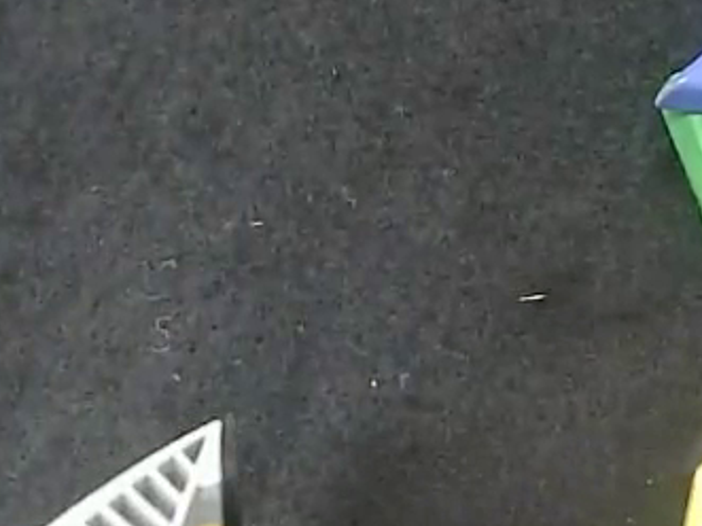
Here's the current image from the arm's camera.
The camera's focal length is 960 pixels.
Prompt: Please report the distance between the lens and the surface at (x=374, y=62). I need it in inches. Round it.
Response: Roughly 7 inches.

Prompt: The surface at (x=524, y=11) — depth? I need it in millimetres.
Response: I'd estimate 190 millimetres.

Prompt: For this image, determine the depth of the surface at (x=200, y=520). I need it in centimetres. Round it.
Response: Somewhere near 11 centimetres.

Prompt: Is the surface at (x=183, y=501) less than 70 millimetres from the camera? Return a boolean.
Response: false

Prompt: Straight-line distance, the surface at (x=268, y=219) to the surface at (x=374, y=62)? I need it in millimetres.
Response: approx 38 millimetres

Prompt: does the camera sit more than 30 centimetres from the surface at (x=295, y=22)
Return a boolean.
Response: false

